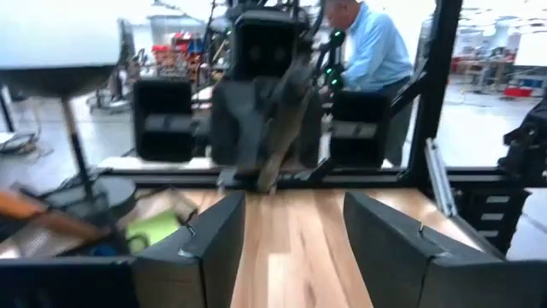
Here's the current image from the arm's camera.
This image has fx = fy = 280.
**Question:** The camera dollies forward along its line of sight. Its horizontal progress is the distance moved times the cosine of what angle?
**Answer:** 19 degrees

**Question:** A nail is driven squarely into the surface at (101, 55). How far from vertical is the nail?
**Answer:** 82 degrees

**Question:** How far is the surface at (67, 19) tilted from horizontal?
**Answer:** 74 degrees

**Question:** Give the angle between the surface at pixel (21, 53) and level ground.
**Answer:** 69 degrees

